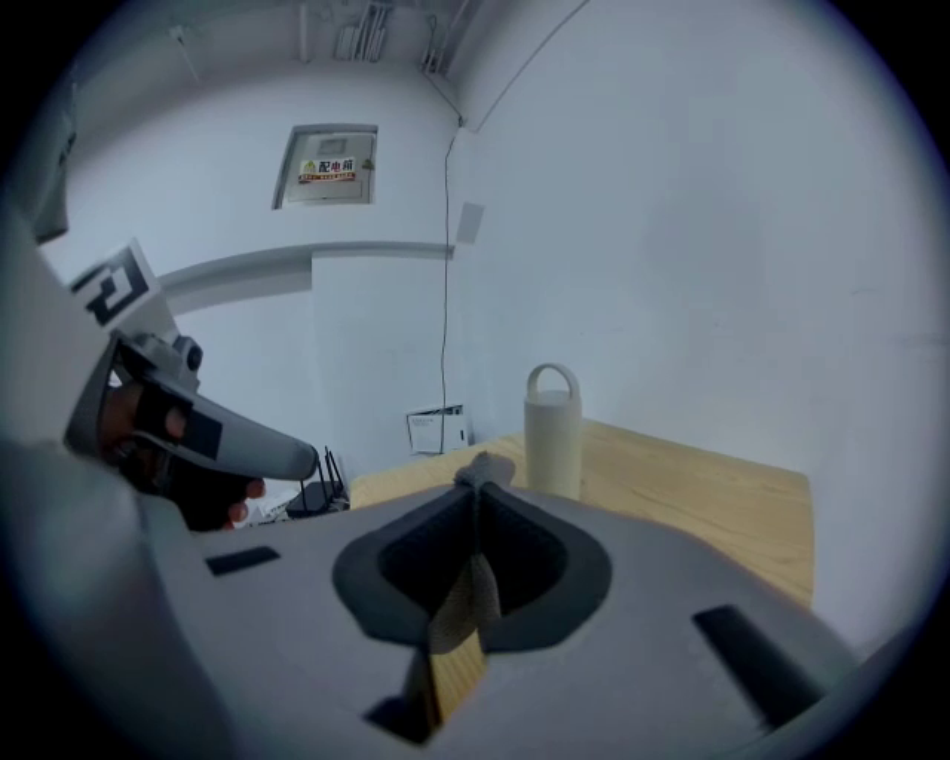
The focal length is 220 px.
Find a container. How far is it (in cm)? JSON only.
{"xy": [552, 434], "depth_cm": 20.3}
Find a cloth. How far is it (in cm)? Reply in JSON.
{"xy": [483, 471], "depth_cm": 11.1}
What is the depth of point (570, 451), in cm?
20.5
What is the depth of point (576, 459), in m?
0.210
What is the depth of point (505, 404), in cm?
99.7
